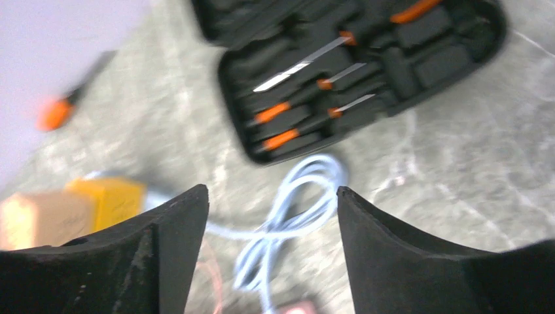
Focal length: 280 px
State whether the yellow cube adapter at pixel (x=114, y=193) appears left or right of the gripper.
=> left
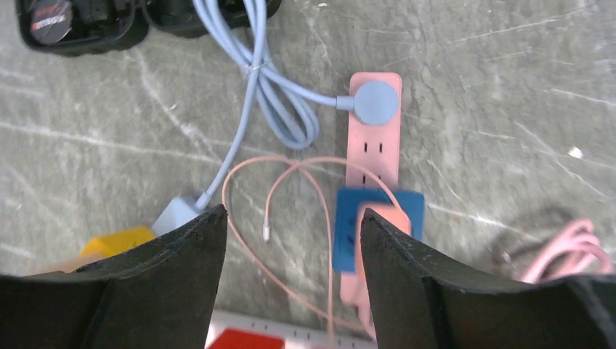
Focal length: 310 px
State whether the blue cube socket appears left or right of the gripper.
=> right
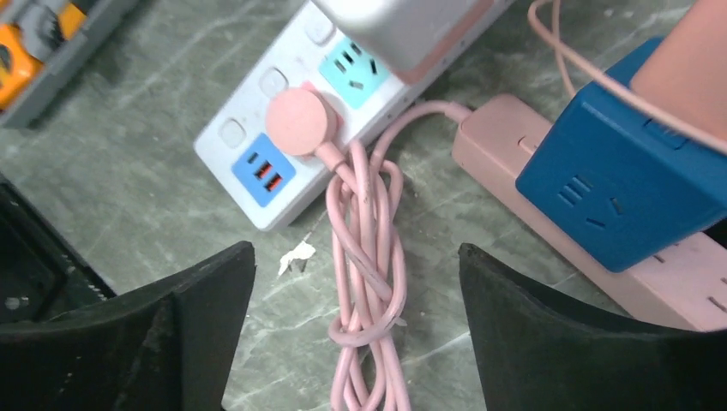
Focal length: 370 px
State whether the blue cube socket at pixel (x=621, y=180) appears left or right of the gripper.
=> right
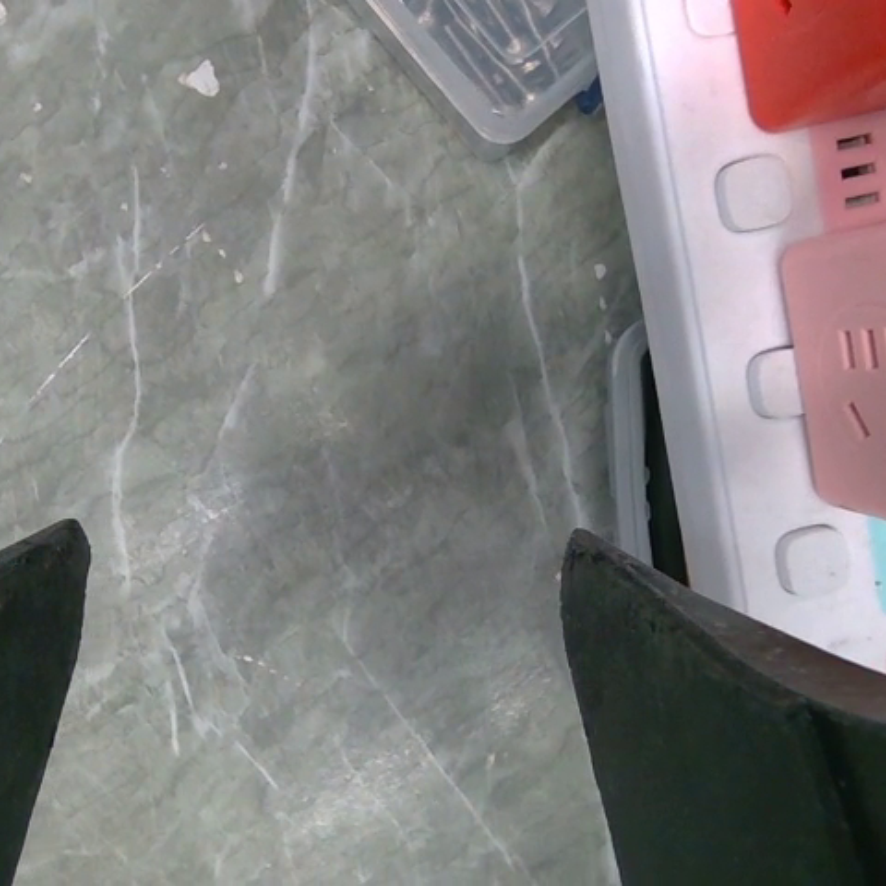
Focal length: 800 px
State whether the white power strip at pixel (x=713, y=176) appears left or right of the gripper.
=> right
